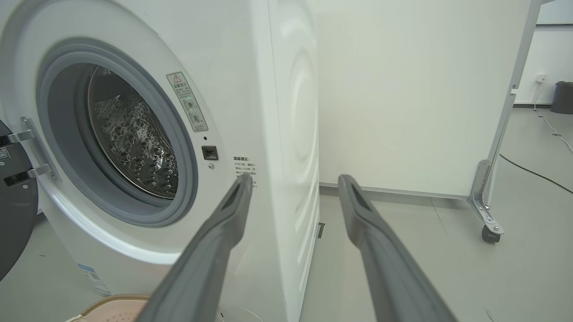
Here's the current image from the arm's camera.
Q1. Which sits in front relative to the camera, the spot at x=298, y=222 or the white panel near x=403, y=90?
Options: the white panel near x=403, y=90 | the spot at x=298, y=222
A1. the spot at x=298, y=222

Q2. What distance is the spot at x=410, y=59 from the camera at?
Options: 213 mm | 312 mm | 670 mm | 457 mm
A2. 670 mm

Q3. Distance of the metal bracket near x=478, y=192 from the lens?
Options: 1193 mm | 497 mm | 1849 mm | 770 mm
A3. 770 mm

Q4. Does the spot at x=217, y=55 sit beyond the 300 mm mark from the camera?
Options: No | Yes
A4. No

